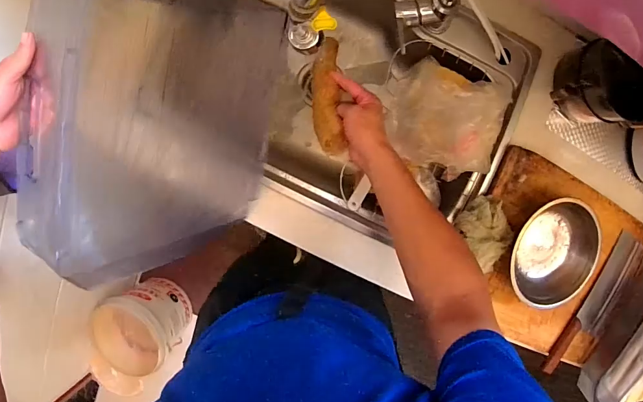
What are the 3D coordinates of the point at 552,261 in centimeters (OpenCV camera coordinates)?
(42.9, 12.4, 64.3)

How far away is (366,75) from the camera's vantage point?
0.907 m

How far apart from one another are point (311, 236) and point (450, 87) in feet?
1.099

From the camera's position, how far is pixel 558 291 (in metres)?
0.619

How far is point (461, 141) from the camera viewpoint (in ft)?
1.846

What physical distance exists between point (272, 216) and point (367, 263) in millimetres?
185

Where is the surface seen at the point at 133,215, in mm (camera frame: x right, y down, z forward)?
(-270, 26, 531)

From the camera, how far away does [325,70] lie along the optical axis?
60.2cm

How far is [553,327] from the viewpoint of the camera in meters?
0.655

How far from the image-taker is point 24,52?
11.39 inches

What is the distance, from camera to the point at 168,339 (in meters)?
1.258

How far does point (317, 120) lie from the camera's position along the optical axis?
1.889 ft

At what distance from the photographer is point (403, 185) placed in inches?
19.12

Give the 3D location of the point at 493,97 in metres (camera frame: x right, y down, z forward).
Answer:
(0.285, -0.159, 0.591)
